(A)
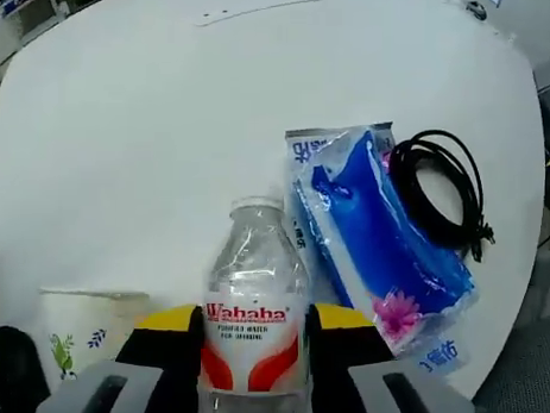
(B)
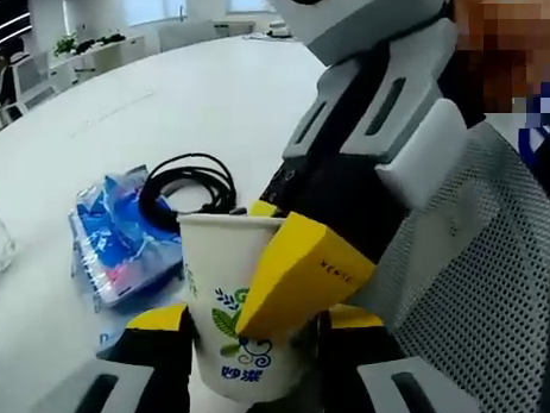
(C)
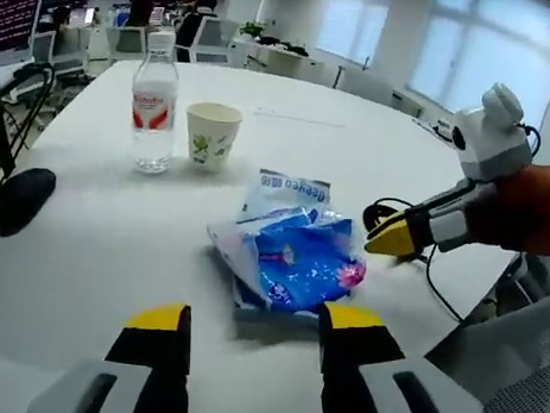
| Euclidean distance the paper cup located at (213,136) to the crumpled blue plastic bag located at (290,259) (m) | 0.18 |
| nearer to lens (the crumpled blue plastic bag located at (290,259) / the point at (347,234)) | crumpled blue plastic bag located at (290,259) |
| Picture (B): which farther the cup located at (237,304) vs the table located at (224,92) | table |
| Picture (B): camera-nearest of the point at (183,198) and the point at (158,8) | point at (183,198) |
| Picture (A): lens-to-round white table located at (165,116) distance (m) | 0.22 |
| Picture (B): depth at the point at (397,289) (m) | 0.20 |
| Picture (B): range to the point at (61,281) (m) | 0.18 |
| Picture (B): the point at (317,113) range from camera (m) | 0.11 |
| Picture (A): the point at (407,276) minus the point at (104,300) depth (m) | 0.04 |
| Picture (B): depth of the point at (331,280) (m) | 0.07 |
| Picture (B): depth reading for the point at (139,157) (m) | 0.33 |
